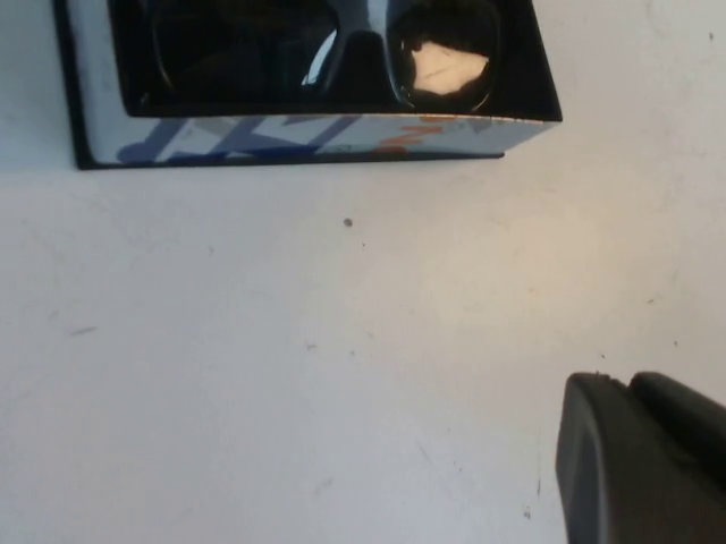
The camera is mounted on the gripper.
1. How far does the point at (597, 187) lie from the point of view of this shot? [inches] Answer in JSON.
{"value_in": 12.1}
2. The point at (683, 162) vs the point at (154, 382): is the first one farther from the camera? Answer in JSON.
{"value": true}
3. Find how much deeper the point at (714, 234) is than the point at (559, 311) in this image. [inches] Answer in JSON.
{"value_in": 2.5}
